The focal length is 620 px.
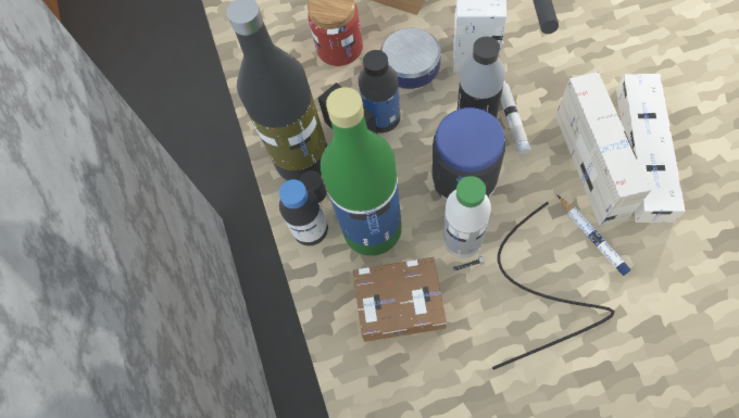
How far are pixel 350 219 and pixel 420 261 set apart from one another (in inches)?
4.47

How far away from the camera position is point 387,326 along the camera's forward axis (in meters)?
0.712

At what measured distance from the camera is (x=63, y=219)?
2.564 feet

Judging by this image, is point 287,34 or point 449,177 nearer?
point 449,177

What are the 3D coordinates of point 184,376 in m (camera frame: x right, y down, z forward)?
(-0.303, 0.273, 1.029)

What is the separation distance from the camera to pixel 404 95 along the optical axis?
0.869 m

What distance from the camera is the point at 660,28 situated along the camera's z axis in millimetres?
876

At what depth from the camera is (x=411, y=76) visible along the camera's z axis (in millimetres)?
841

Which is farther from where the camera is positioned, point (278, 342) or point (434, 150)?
point (278, 342)

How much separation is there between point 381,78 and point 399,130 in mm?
115

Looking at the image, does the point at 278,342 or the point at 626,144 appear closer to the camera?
the point at 626,144

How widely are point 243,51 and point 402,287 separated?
1.043 ft

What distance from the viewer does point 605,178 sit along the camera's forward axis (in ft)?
2.349

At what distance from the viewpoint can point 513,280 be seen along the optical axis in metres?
0.753

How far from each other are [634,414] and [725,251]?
0.756 ft

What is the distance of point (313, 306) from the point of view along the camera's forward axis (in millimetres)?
765

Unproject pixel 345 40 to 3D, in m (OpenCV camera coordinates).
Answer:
(-0.033, -0.229, 0.840)

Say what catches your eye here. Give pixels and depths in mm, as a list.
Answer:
- bottle (302,213): 710 mm
- jar (335,25): 810 mm
